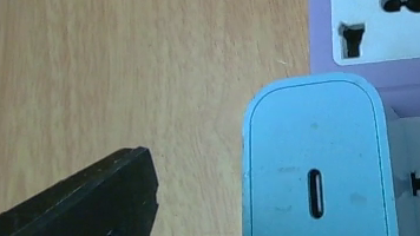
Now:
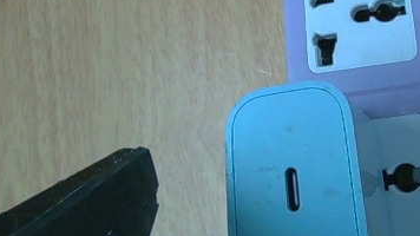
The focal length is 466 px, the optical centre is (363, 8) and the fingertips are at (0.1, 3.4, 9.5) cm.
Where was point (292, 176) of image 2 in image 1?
[315, 179]
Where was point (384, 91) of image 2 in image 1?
[414, 87]
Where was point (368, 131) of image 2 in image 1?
[396, 131]
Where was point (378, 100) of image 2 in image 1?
[408, 97]
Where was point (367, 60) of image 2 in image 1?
[397, 53]
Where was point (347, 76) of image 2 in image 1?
[375, 69]
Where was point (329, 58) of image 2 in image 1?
[356, 50]
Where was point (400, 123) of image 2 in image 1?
out of view
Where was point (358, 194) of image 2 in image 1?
[389, 200]
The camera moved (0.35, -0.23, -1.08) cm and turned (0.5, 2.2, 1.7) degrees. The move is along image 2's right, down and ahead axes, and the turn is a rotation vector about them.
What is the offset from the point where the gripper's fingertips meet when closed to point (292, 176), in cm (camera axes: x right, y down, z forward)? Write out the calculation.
Same point in image 1: (315, 179)
Lens distortion: small
Without the rotation = (315, 179) rotated by (-0.5, -2.2, -1.7) degrees = (302, 186)
Disparity in x = 302 - 292 = 10 px
Pixels from centre = 302 - 363 = -61 px
Depth = (focal length * move right - pixels from centre * move ahead) / disparity = (466 * 0.35 - (-61) * (-1.08)) / 10 = (163.1 - 65.88) / 10 = 97.22 / 10 = 9.7 cm
Right of the camera = (x - centre x) * depth / focal length = (292 - 363) * 9.7 / 466 = -1.5 cm
Down from the camera = (y - centre y) * depth / focal length = (176 - 8) * 9.7 / 466 = 3.5 cm
Offset = (right, down, depth) - fingertips = (-1.5, 3.5, 9.7) - (0.1, 3.4, 9.5) = (-1.6, 0.1, 0.2) cm
Would the fingertips close on that exact spot? yes
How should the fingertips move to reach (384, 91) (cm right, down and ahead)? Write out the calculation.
Same point in image 1: (414, 87)
Lens distortion: small
Without the rotation = (414, 87) rotated by (-0.5, -2.2, -1.7) degrees = (398, 90)
Disparity in x = 398 - 384 = 14 px
Pixels from centre = 398 - 363 = 35 px
Depth = (focal length * move right - pixels from centre * move ahead) / disparity = (466 * 0.35 - 35 * (-1.08)) / 14 = (163.1 - (-37.8)) / 14 = 200.9 / 14 = 14.3 cm
Right of the camera = (x - centre x) * depth / focal length = (384 - 363) * 14.3 / 466 = 0.6 cm
Down from the camera = (y - centre y) * depth / focal length = (91 - 8) * 14.3 / 466 = 2.5 cm
Offset = (right, down, depth) - fingertips = (0.6, 2.5, 14.3) - (0.1, 3.4, 9.5) = (0.5, -0.9, 4.8) cm
Would the fingertips close on that exact spot? no
